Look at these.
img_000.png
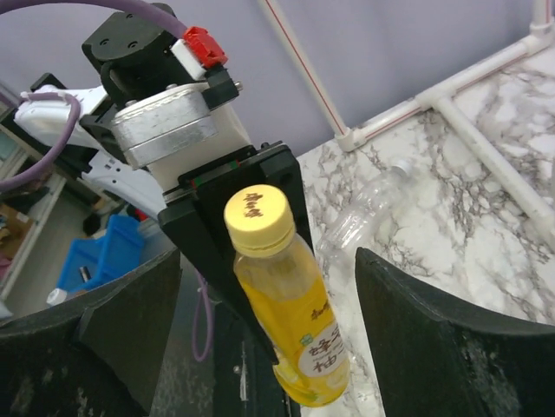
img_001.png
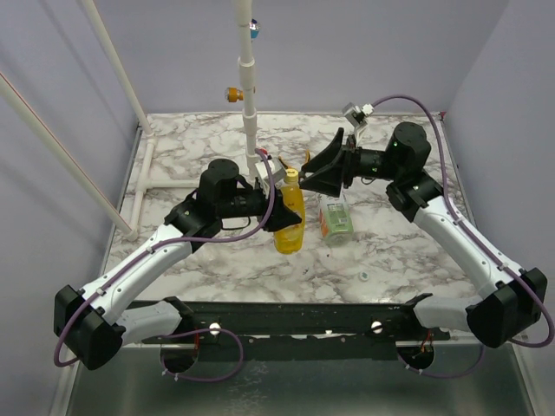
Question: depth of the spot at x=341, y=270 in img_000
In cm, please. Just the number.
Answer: 55.4

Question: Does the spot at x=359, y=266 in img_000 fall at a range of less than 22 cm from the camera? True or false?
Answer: True.

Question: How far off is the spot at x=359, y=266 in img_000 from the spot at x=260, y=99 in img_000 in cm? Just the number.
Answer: 64.4

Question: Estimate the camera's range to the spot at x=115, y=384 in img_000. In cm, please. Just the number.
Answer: 9.0

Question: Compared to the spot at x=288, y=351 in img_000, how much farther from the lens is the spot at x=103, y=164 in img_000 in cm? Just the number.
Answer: 28.0

